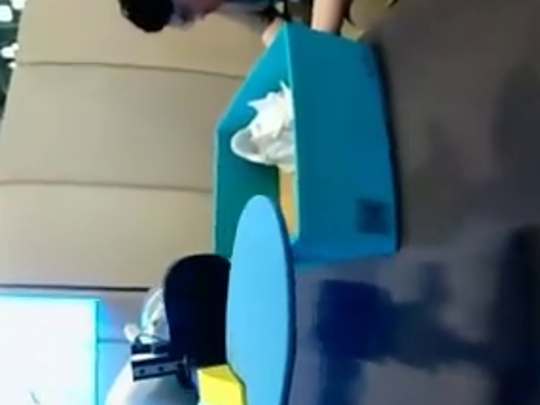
The distance from the camera to point x=508, y=167 is 333 mm.
From the lens, point x=340, y=400 is about 545 mm away.
Point x=383, y=286 lies at roughly 497 mm from the camera.
